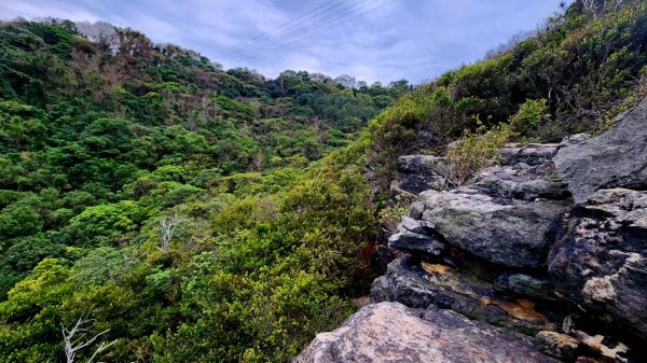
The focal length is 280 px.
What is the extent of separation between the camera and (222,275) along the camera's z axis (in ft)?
14.2

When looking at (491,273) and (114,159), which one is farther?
(114,159)

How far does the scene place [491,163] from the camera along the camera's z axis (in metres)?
4.49

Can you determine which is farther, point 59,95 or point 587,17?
point 59,95

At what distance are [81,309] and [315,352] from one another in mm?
4790

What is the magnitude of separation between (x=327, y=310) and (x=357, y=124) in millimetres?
30692

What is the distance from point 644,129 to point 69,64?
111 ft

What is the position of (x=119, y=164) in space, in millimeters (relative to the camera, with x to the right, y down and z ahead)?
(-12497, -1055, 17125)

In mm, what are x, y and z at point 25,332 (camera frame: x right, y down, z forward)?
(-4600, 2329, 4320)

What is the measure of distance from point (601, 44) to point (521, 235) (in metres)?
6.21

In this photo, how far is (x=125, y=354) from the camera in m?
4.58

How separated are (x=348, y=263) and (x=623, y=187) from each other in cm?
369

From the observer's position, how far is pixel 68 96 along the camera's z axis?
21.1 m

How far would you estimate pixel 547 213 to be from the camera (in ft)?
8.31

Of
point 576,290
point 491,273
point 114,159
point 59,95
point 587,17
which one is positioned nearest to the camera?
point 576,290

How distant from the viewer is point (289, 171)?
15695mm

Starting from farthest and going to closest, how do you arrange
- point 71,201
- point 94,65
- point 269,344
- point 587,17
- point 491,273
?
point 94,65, point 71,201, point 587,17, point 269,344, point 491,273

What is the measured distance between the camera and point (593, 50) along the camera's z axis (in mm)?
5980

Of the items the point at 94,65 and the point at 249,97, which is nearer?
the point at 94,65

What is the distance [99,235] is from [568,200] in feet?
46.4

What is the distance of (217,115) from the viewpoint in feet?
93.6

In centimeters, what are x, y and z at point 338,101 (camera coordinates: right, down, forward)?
(202, -1107, 3884)

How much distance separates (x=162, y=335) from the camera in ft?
15.2
